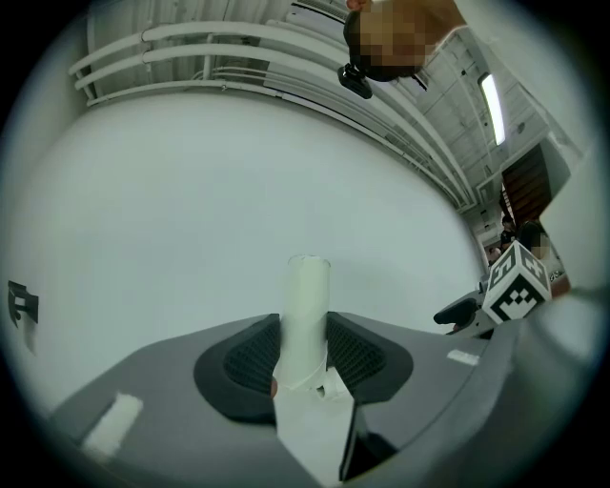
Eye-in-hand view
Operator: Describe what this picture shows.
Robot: A fisheye view shows a gripper holding a pale cylinder in front of a plain white surface, with a person's head at the top, a cube with black-and-white markers on the right, and white pipes along the ceiling.
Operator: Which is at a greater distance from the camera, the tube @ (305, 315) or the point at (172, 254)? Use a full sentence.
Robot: From the camera's viewpoint, the farther of the tube @ (305, 315) and the point at (172, 254) is the point at (172, 254).
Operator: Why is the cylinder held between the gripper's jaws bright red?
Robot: The cylinder between the jaws isn't red; it is whitish.
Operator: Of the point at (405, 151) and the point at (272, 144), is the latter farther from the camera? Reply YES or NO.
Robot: NO
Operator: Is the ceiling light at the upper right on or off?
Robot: The ceiling light is on.
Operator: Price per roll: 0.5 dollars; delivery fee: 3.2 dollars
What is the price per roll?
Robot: 0.5 dollars
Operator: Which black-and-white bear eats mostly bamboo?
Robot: The giant panda
